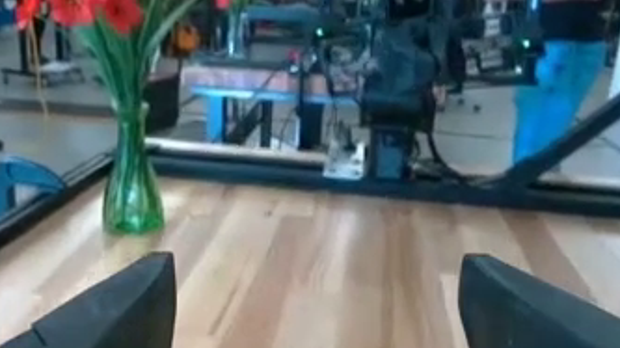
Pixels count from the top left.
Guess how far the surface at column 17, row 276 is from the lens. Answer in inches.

20.2 in

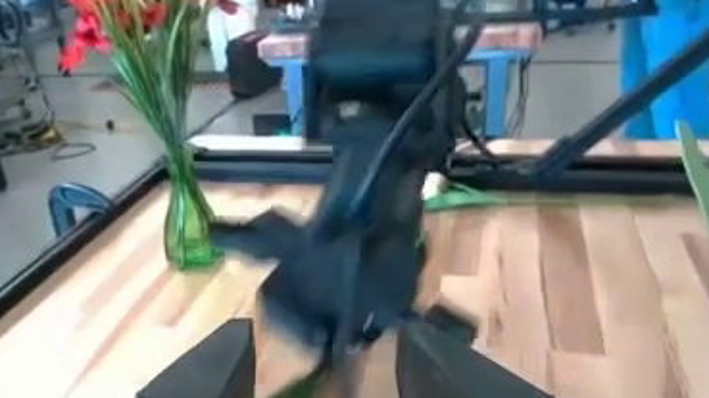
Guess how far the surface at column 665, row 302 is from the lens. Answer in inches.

22.3 in

